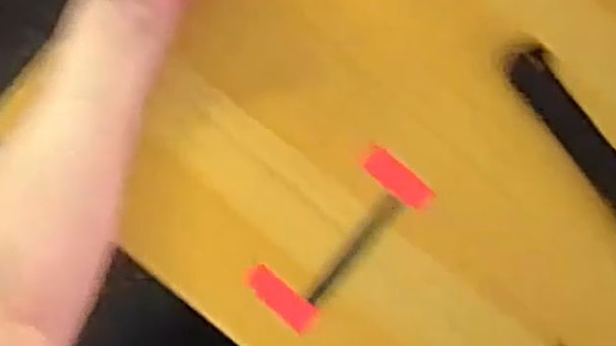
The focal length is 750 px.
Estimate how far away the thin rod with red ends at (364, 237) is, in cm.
46.7
